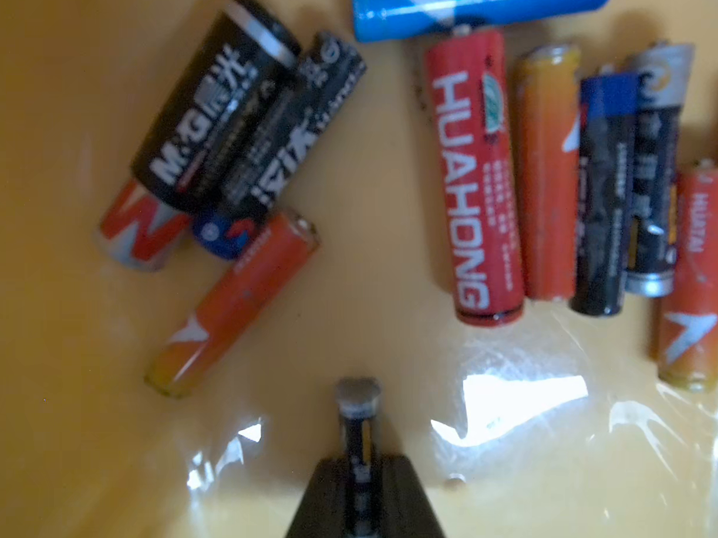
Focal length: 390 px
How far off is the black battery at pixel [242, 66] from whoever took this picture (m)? That's 0.065m.
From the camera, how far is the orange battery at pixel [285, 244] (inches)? 2.9in, roughly.
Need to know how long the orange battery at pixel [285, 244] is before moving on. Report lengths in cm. It's about 4.6cm long.
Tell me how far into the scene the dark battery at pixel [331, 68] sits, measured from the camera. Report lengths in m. I'd estimate 0.067m.
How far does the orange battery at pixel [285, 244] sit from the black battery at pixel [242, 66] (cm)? About 2.9cm, straight-line.
